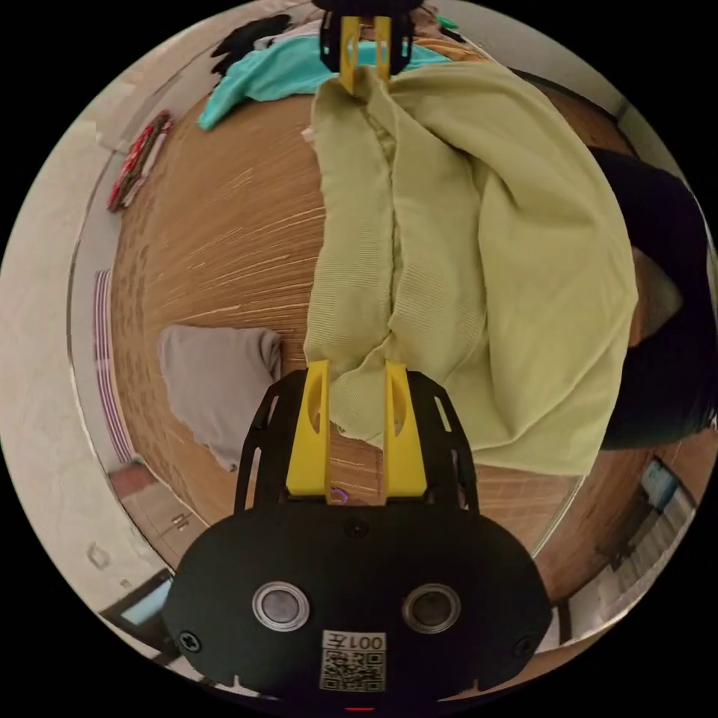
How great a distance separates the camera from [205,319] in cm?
30.8

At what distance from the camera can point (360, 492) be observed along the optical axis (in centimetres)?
26.0

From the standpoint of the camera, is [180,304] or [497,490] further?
[180,304]

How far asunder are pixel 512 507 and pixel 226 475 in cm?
54.6

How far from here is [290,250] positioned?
23.1 centimetres

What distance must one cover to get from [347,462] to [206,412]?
240 mm

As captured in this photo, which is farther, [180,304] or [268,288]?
[180,304]

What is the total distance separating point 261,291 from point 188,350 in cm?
17.4

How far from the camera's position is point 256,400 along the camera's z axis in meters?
0.235

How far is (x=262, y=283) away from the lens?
253 mm

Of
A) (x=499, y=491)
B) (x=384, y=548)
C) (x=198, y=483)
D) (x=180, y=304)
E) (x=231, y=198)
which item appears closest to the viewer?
(x=384, y=548)

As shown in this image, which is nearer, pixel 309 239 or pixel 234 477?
pixel 309 239

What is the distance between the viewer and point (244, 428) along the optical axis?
259 mm

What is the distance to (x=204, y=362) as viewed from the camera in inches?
10.40

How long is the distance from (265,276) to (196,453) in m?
0.501

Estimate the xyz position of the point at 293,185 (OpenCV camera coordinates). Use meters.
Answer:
(-0.095, -0.245, 0.217)

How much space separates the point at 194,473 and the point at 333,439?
0.583m

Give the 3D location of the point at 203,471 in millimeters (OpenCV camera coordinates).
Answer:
(-433, 290, 430)

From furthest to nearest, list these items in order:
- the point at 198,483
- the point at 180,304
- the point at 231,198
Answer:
1. the point at 198,483
2. the point at 180,304
3. the point at 231,198

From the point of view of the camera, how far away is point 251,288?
0.853ft

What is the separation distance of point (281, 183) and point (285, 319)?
20.6 centimetres

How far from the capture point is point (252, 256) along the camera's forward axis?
0.253m

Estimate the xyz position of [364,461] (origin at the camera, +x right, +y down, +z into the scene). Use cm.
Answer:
(0.2, 12.1, 24.7)
